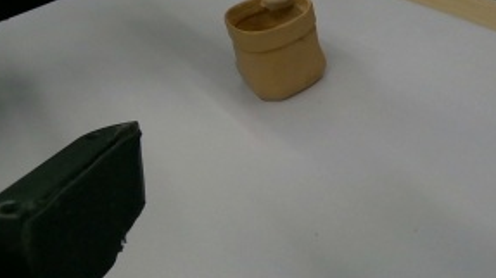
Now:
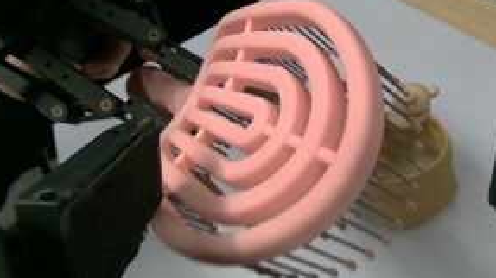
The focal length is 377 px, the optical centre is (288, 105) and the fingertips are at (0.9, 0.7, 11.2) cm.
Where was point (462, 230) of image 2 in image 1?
[334, 99]
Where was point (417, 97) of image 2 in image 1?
out of view
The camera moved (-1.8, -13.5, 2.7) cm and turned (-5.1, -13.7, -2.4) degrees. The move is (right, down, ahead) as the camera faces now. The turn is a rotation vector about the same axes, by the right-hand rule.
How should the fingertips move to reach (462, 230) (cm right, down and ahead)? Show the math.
Same point in image 1: (334, 99)
Lens distortion: small
Corrected for the turn = (334, 99) rotated by (5.1, 13.7, 2.4) degrees = (432, 68)
Parallax in y = 68 - 230 = -162 px
Pixels from centre = 68 - 105 = -37 px
Depth = (focal length * move down - pixels from centre * move ahead) / parallax = (377 * (-13.5) - (-37) * 2.7) / (-162) = (-5089.5 - (-99.9)) / (-162) = -4989.6 / (-162) = 30.8 cm
Right of the camera: about 14.4 cm
Down from the camera: about 10.3 cm
Offset = (right, down, depth) - fingertips = (14.4, 10.3, 30.8) - (0.9, 0.7, 11.2) = (13.5, 9.6, 19.6) cm
Between the fingers? no
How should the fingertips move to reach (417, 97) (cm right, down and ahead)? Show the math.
Same point in image 1: out of view, so can't triangulate
Depth: about 27.4 cm
Right of the camera = (x - centre x) * depth / focal length = (417 - 288) * 27.4 / 377 = 9.4 cm
Down from the camera = (y - centre y) * depth / focal length = (97 - 105) * 27.4 / 377 = -0.6 cm
Offset = (right, down, depth) - fingertips = (9.4, -0.6, 27.4) - (0.9, 0.7, 11.2) = (8.5, -1.3, 16.2) cm
Between the fingers? no
